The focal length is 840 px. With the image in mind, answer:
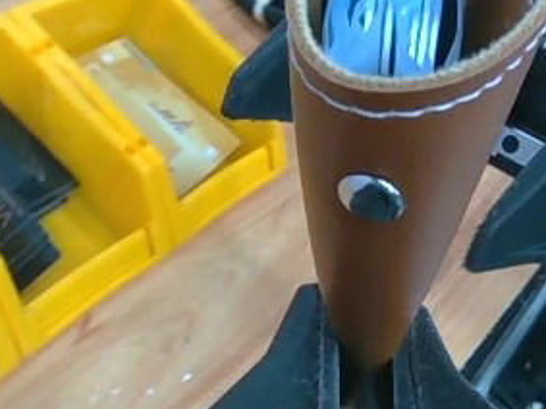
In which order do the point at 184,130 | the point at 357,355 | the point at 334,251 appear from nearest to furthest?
the point at 334,251, the point at 357,355, the point at 184,130

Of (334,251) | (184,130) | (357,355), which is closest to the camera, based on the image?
(334,251)

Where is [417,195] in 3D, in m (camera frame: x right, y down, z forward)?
(0.014, -0.001, 0.079)

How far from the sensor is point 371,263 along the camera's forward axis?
9.1cm

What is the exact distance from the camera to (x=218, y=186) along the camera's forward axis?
58.2 cm

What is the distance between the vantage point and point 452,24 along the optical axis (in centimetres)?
7.5

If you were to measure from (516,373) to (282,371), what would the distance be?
590 mm

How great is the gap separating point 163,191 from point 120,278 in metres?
0.060

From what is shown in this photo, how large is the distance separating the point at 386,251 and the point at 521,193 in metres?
0.102

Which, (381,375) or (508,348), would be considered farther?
(508,348)

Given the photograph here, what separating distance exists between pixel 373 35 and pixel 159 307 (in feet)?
1.665

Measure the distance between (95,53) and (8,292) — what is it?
0.772ft

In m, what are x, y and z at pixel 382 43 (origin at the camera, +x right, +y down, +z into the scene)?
(0.010, -0.014, 0.073)

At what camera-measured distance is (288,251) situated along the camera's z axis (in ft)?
2.066

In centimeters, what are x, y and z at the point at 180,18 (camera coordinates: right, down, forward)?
(-6.5, -13.4, 61.4)

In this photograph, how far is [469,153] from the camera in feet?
0.252

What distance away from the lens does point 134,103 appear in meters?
0.621

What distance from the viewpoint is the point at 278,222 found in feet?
2.103

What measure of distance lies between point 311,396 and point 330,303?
1.4 centimetres

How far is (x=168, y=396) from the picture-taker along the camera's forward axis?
538 millimetres

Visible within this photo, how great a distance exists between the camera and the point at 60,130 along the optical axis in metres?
0.555

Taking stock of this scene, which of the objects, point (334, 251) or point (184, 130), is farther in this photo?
point (184, 130)

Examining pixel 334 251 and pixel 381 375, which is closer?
pixel 334 251
